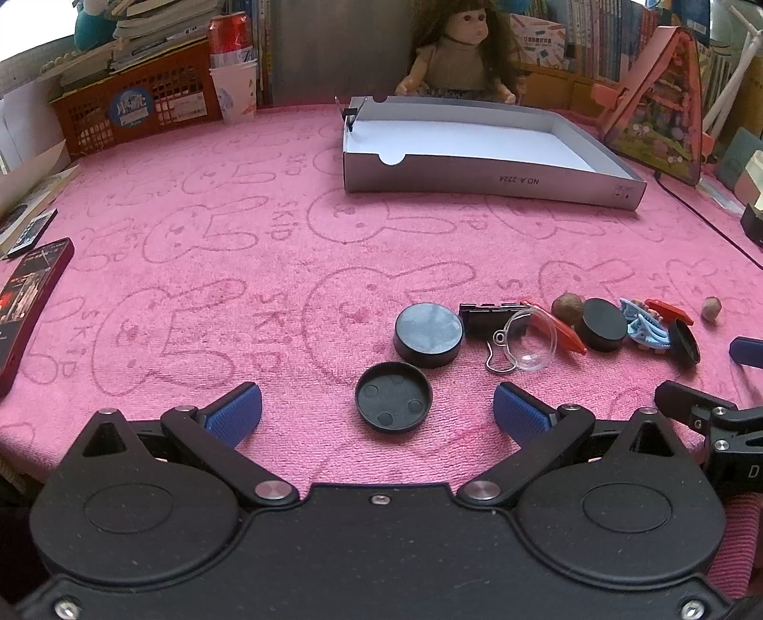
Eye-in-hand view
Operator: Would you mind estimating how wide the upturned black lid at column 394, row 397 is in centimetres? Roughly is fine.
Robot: 3 centimetres
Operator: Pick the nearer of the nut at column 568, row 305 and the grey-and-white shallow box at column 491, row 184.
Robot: The nut
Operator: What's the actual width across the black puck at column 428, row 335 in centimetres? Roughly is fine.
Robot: 3 centimetres
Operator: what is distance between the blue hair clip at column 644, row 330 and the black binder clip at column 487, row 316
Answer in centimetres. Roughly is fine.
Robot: 10 centimetres
